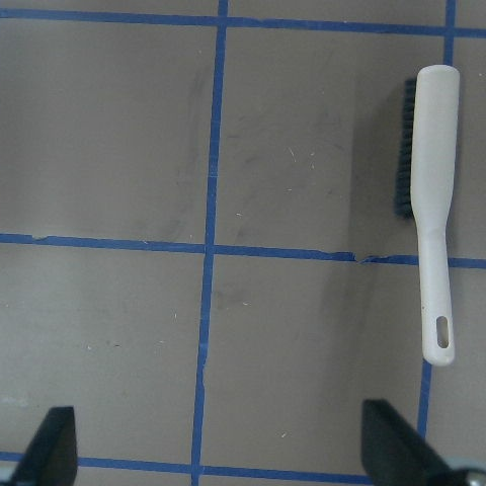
Input: Check the distance from my fingertips to the brush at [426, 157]. Reply in plain English.
Output: The Euclidean distance from the gripper fingertips to the brush is 37.8 cm.
